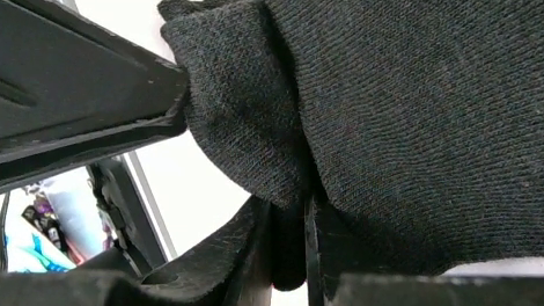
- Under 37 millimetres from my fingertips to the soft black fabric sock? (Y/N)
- N
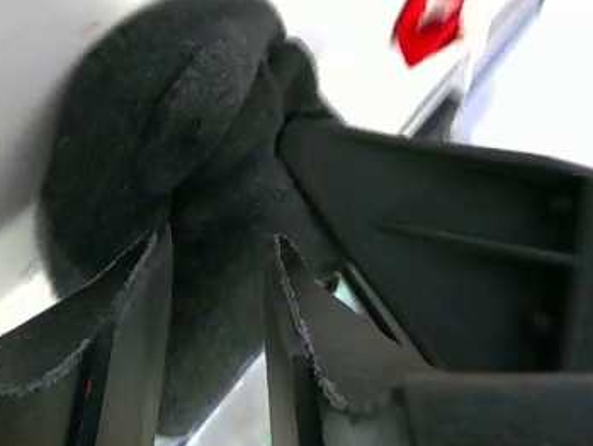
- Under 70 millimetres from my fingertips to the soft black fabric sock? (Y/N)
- Y
